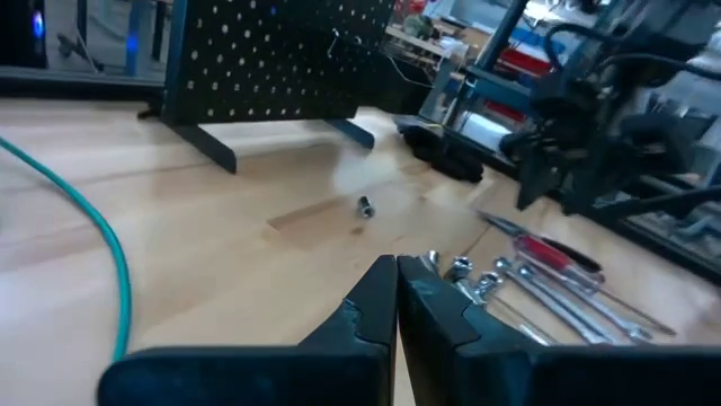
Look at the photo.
Q: Suppose a robot must pull the screwdriver at (551, 250), not push it, so it lines up with the image centre. Which side of the screwdriver at (551, 250) should the gripper hold, right or left?
A: left
Q: If a tag for the gripper must sit beside it facing the sockets at (489, 282), should it go on the gripper's right or left side?
A: right
Q: Were the photo reflected across its vertical midline, where would the screwdriver at (551, 250) end up, right or left?
A: left
